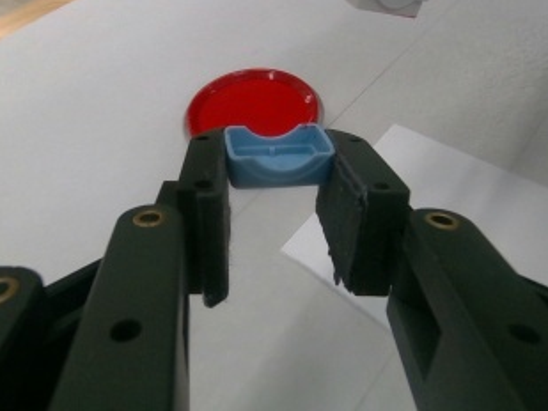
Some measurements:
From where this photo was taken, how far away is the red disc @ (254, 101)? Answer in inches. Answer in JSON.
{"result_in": 9.0}
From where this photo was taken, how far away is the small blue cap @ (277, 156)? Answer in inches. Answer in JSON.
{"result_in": 3.4}
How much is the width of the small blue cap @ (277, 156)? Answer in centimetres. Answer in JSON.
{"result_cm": 1.1}
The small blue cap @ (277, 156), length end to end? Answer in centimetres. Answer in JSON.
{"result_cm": 2.3}
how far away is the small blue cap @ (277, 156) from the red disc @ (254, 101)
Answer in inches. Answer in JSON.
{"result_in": 5.9}
